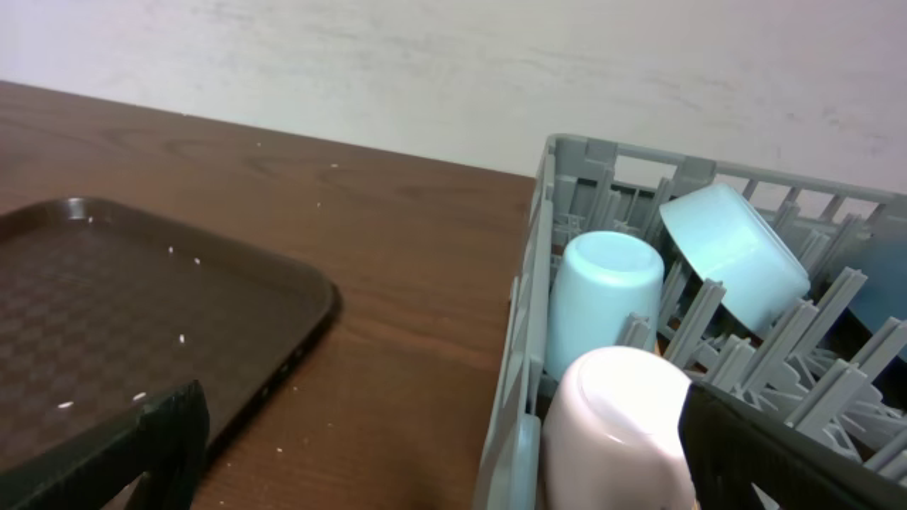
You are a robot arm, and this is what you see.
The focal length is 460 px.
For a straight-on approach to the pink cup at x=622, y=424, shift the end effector 6 cm right and 6 cm down.
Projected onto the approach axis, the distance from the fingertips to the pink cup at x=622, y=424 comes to 6 cm.
